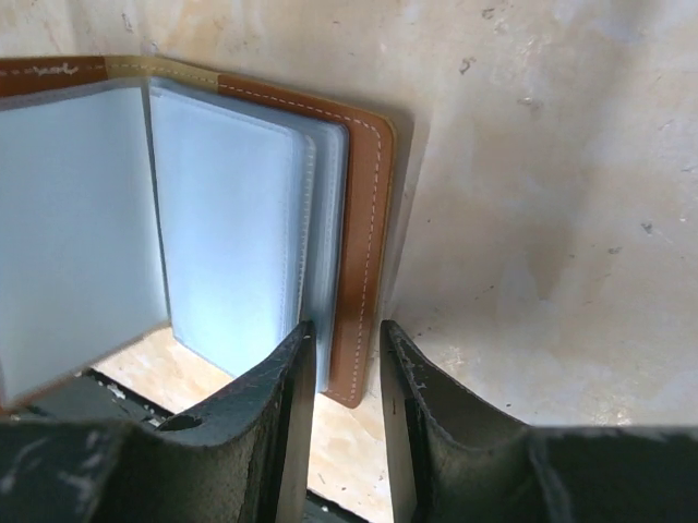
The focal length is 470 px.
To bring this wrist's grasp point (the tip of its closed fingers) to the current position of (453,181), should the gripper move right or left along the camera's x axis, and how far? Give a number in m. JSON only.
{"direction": "right", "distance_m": 0.027}

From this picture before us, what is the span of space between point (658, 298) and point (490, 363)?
0.158 feet

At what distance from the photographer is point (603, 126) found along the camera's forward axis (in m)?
0.099

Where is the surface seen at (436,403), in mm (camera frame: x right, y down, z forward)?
(16, 25, 83)

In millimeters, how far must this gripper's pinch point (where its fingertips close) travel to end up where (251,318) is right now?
32

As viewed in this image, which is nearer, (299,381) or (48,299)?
(299,381)

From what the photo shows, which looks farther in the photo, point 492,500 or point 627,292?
point 627,292

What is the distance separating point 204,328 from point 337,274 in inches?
2.44

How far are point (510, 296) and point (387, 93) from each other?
2.46 inches

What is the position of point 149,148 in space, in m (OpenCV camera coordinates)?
(-0.064, -0.036, 0.152)

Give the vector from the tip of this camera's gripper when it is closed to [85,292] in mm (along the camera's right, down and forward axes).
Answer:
(-83, -12, 2)

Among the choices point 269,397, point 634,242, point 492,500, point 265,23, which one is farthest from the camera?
point 265,23

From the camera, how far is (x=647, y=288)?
109 mm

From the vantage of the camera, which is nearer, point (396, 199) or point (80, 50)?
point (396, 199)

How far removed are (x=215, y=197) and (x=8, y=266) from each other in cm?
5.8

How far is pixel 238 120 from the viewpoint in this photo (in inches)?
4.99

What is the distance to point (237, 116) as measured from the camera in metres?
0.127

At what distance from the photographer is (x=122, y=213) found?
15.3 centimetres

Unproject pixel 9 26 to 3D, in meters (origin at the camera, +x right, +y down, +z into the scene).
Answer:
(-0.125, -0.086, 0.175)

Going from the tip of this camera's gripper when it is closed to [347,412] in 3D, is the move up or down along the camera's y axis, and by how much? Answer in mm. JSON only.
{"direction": "down", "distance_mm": 35}

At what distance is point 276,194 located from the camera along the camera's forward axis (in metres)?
0.128

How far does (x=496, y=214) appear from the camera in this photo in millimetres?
118

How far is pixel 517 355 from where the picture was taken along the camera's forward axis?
0.133 metres

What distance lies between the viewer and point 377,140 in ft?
0.387

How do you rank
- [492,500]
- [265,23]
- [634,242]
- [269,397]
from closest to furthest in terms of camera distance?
1. [492,500]
2. [269,397]
3. [634,242]
4. [265,23]

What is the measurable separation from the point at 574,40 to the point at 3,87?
134 mm

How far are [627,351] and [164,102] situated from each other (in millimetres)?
144
